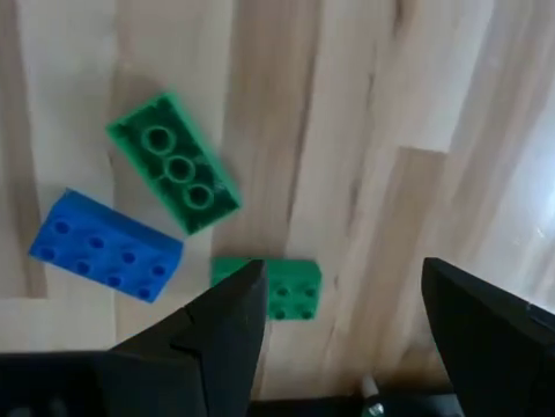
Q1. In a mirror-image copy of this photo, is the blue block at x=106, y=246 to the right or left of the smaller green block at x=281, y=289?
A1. right

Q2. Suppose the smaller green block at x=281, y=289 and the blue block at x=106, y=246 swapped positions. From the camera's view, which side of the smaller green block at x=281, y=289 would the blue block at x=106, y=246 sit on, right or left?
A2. right

